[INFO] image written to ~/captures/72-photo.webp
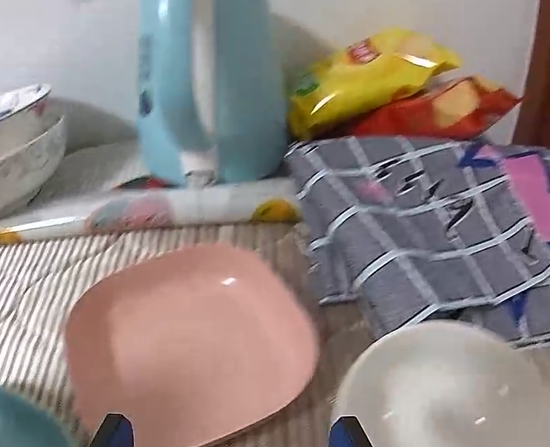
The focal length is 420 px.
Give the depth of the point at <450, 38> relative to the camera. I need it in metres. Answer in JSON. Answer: {"result_m": 0.47}
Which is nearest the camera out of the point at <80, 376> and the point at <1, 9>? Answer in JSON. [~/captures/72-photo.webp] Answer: {"result": "point at <80, 376>"}
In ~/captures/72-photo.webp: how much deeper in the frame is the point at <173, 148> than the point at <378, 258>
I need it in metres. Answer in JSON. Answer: {"result_m": 0.11}
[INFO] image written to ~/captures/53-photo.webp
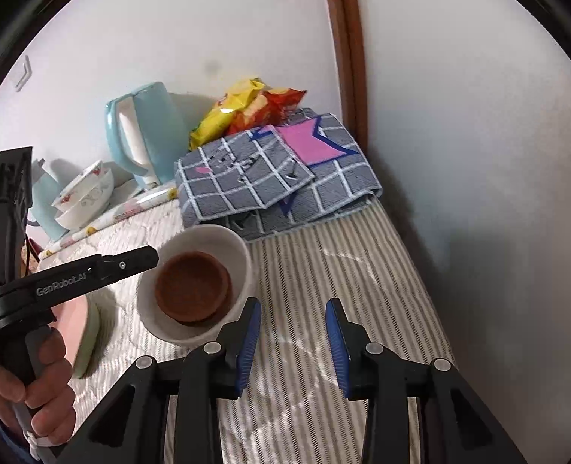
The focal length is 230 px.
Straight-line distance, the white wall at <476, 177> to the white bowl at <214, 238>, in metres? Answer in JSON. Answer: {"result_m": 0.32}
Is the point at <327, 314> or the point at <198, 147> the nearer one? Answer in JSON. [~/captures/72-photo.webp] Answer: {"result": "point at <327, 314>"}
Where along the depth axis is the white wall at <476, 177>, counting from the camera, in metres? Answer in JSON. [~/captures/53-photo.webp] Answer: {"result_m": 0.21}
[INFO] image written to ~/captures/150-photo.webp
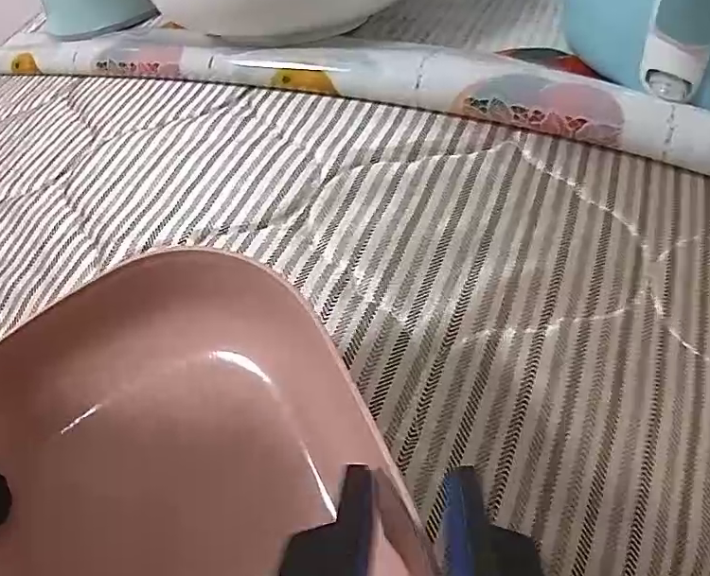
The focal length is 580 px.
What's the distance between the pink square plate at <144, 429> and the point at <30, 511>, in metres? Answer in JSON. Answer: {"result_m": 0.05}
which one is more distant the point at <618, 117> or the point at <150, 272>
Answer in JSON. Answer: {"result": "point at <618, 117>"}
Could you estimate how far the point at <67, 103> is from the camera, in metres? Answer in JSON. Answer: {"result_m": 0.35}
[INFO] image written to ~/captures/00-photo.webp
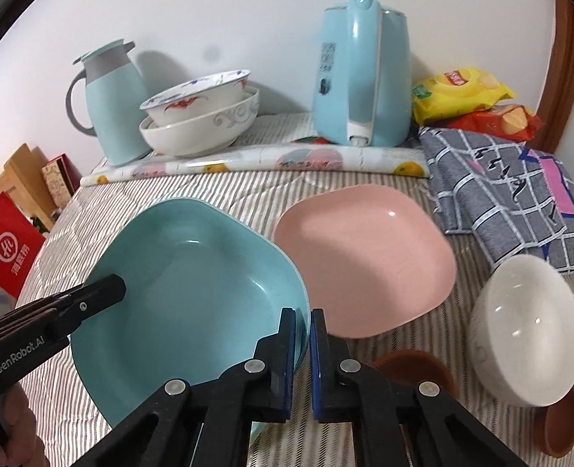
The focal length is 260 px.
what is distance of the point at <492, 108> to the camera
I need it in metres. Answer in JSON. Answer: {"result_m": 0.25}
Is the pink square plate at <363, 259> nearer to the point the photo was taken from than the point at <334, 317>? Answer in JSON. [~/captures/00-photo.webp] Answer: {"result": false}
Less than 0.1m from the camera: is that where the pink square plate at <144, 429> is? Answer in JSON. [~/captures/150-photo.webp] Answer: {"result": false}
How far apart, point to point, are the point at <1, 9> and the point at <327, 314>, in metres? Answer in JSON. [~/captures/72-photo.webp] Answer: {"result_m": 0.49}
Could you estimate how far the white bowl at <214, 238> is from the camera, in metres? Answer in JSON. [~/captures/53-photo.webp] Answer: {"result_m": 0.23}
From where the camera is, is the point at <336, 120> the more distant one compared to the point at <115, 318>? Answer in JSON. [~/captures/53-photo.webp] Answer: {"result": true}
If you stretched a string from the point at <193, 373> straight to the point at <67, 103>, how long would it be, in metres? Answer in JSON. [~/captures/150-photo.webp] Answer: {"result_m": 0.28}
